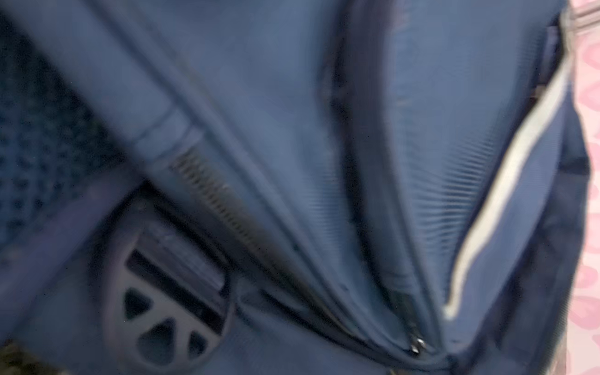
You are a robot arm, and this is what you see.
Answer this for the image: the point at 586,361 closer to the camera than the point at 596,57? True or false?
true
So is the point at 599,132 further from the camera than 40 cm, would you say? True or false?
true
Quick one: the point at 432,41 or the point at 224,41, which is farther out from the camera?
the point at 432,41
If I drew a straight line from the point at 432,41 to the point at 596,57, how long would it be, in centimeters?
roughly 79.2 cm
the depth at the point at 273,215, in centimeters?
roughly 6.6 cm
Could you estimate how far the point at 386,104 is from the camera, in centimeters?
roughly 6.9 cm
